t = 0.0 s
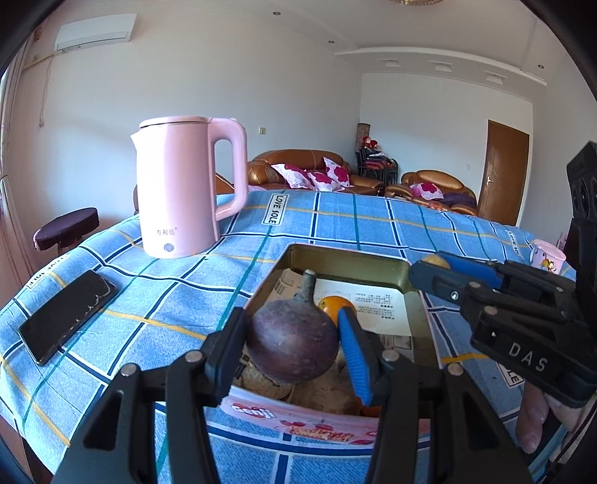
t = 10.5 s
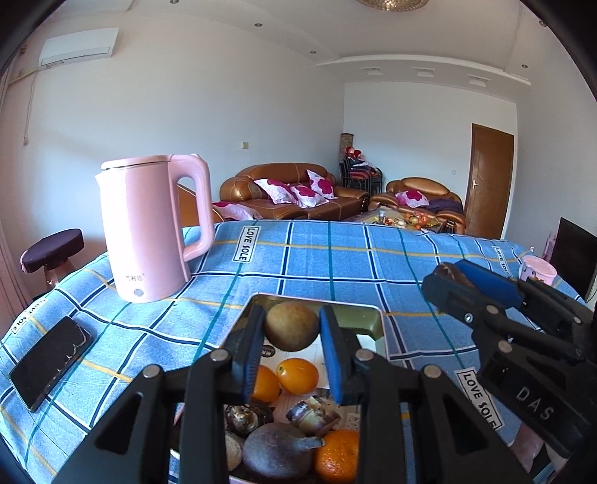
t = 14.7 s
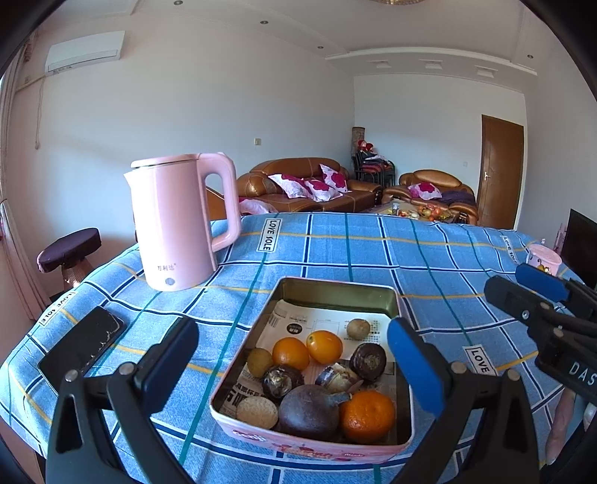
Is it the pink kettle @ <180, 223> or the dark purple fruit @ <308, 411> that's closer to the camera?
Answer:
The dark purple fruit.
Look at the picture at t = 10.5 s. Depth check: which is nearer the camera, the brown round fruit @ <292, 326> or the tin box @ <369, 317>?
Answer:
The brown round fruit.
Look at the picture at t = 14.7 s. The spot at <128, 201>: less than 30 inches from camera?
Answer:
No.
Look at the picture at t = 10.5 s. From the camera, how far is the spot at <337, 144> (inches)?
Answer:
158.7 inches.
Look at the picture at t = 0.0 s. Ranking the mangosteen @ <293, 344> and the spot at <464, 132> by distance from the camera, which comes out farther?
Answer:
The spot at <464, 132>.
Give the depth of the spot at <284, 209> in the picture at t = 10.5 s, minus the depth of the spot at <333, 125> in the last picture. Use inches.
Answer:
-56.5 inches.
